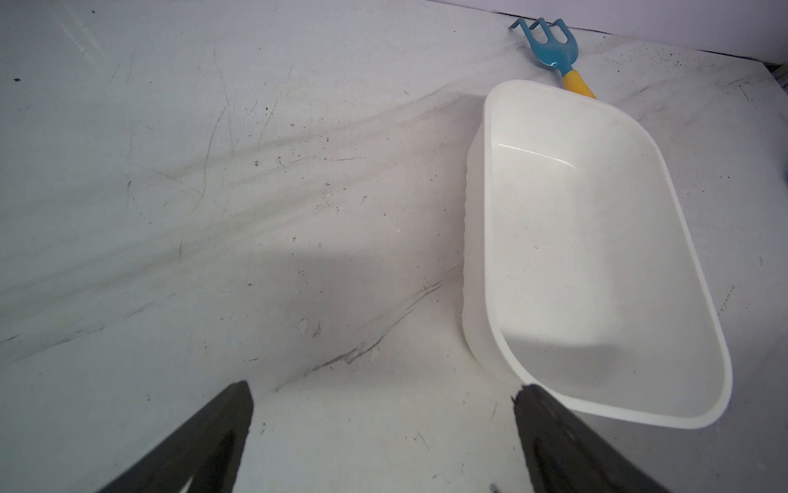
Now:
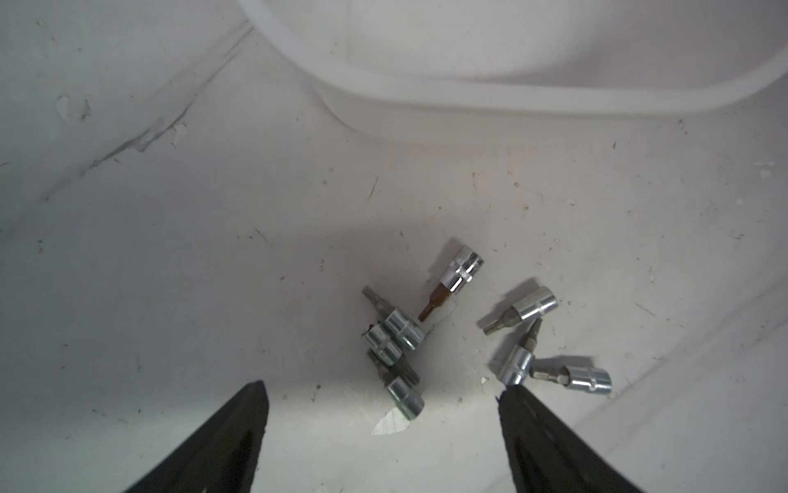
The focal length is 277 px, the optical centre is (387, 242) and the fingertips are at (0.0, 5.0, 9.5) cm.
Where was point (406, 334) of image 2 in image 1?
out of view
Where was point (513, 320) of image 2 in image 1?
out of view
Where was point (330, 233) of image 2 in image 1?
[467, 442]
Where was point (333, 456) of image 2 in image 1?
out of view
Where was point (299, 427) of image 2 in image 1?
out of view
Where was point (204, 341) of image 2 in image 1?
out of view
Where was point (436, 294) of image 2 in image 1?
out of view
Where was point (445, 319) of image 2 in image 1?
out of view
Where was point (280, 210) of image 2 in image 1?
[434, 419]
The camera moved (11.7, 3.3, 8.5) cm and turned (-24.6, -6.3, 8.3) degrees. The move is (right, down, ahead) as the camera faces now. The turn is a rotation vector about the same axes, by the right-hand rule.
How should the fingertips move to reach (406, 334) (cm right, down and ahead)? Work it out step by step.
In image 1: out of view, so can't triangulate
Depth ≈ 12.4 cm
Right of the camera ≈ 0.8 cm
Down from the camera ≈ 3.8 cm
Offset = (right, down, depth) - fingertips = (0.8, 3.8, 12.4) - (0.0, 5.0, 9.5) = (0.8, -1.2, 2.9) cm
Would the fingertips close on that exact spot? no
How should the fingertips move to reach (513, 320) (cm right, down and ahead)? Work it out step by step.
In image 1: out of view, so can't triangulate
Depth ≈ 12.6 cm
Right of the camera ≈ 5.7 cm
Down from the camera ≈ 3.3 cm
Offset = (right, down, depth) - fingertips = (5.7, 3.3, 12.6) - (0.0, 5.0, 9.5) = (5.7, -1.7, 3.1) cm
Would the fingertips close on that exact spot? no
